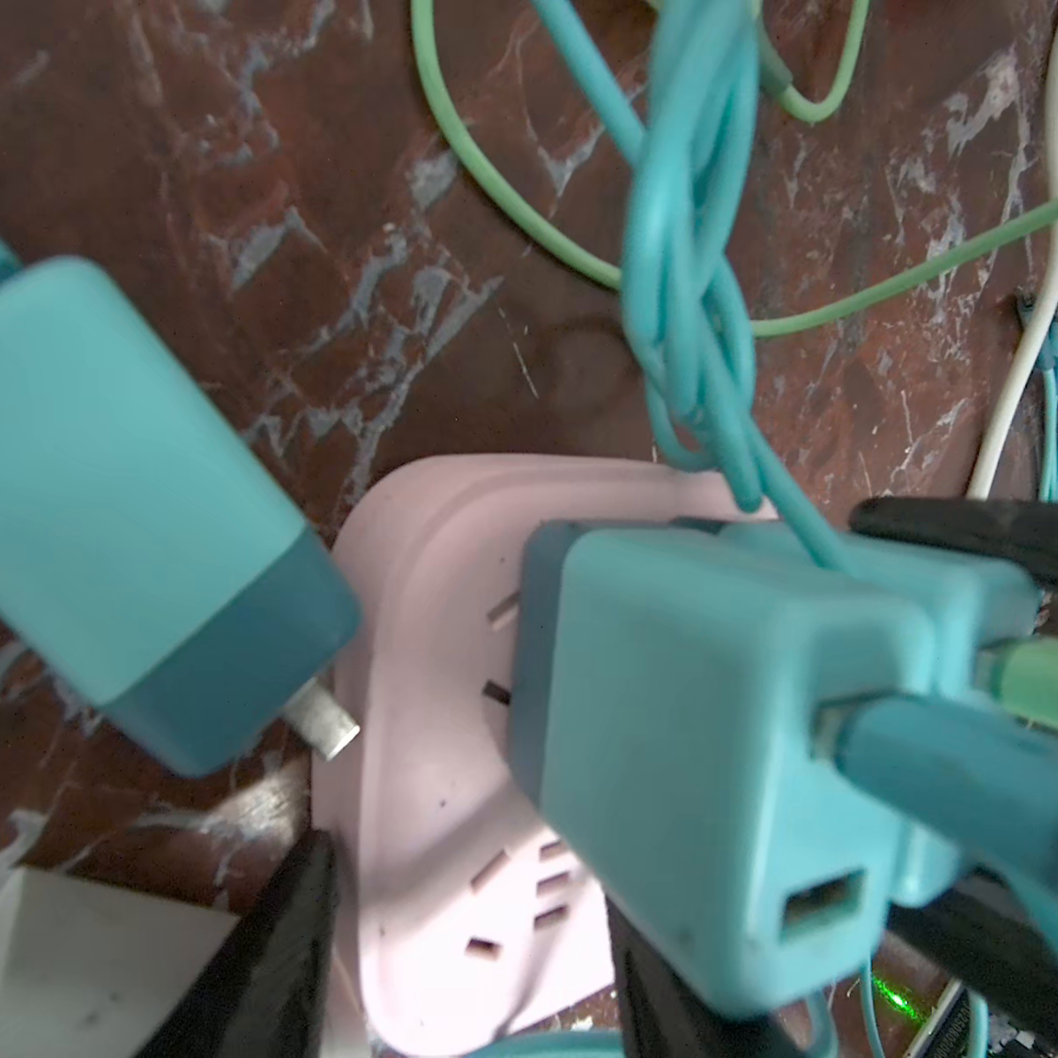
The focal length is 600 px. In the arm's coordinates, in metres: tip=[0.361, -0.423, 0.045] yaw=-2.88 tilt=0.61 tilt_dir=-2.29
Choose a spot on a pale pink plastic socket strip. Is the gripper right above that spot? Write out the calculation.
Pale pink plastic socket strip: at (473, 912)
Where the gripper would land: (468, 870)
Gap right in the image ≈ 0.000 m
Gap up in the image ≈ -0.005 m
Image right, in the arm's axes = (cos(yaw), sin(yaw)) = (cos(-2.88), sin(-2.88)) = (-0.966, -0.259)
Image up, in the arm's axes = (-sin(yaw), cos(yaw)) = (0.259, -0.966)
Move = gap right · image right + gap up · image up = 0.000 · (-0.966, -0.259) + (-0.005) · (0.259, -0.966) = (-0.001, 0.005) m
Target = tip + move = (0.361, -0.423) + (-0.001, 0.005) = (0.360, -0.418) m
Length of the move = √((-0.001)² + 0.005²) = 0.005 m
Lined up (within 0.02 m)? 0.005 < 0.02, so yes
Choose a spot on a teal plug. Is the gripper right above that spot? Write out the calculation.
Teal plug: at (703, 828)
Where the gripper would land: (468, 870)
Gap right in the image ≈ 0.003 m
Gap up in the image ≈ 0.028 m
Image right, in the arm's axes = (cos(yaw), sin(yaw)) = (cos(-2.88), sin(-2.88)) = (-0.966, -0.259)
Image up, in the arm's axes = (-sin(yaw), cos(yaw)) = (0.259, -0.966)
Move = gap right · image right + gap up · image up = 0.003 · (-0.966, -0.259) + 0.028 · (0.259, -0.966) = (0.004, -0.028) m
Target = tip + move = (0.361, -0.423) + (0.004, -0.028) = (0.365, -0.451) m
Length of the move = √(0.004² + (-0.028)²) = 0.028 m
Lined up (within 0.02 m)? 0.028 ≥ 0.02, so no
